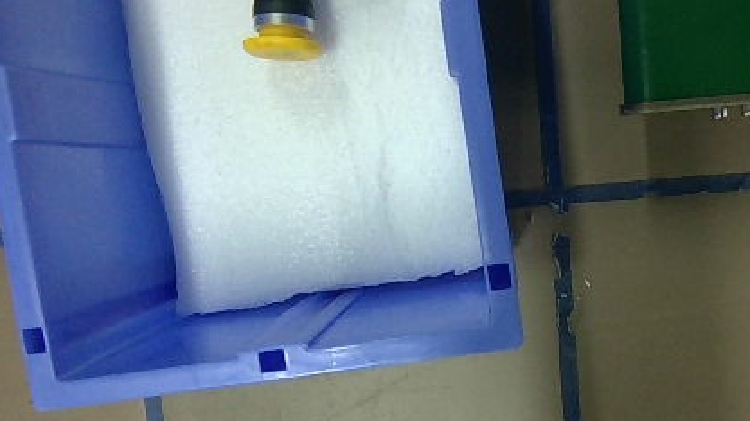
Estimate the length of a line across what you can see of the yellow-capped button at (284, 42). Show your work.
Actual size ≈ 3.6 cm
Edge pixels: (243, 42), (319, 42)
Size in pixels = 319 − 243 = 76 px
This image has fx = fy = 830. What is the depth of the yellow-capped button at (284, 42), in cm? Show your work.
Distance = focal length × actual size ÷ size in pixels = 830 × 3.6 ÷ 76 = 39.3 cm
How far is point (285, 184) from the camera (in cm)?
43.2
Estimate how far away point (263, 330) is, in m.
0.384
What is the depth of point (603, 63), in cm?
45.8
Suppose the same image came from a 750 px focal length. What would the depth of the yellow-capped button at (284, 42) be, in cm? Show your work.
Distance = focal length × actual size ÷ size in pixels = 750 × 3.6 ÷ 76 = 35.5 cm
